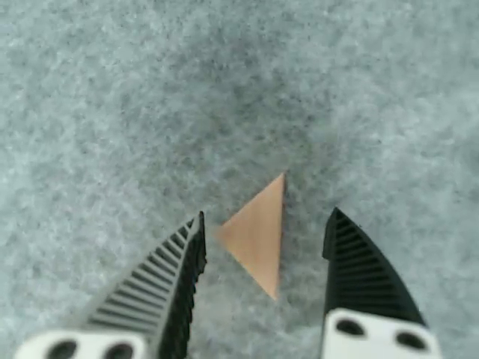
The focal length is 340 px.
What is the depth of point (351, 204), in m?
0.131
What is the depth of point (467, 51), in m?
0.125
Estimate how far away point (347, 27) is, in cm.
12.9
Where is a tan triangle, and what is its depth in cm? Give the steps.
Pixel: (258, 232)
Edges: (216, 232), (281, 236)
Size in pixels = sqrt((281 - 216)**2 + (236 - 232)**2) = 65 px
Actual size ~ 2.6 cm
Distance from the camera = focal length * actual size / size in pixels = 340 * 2.6 / 65 = 13.6 cm
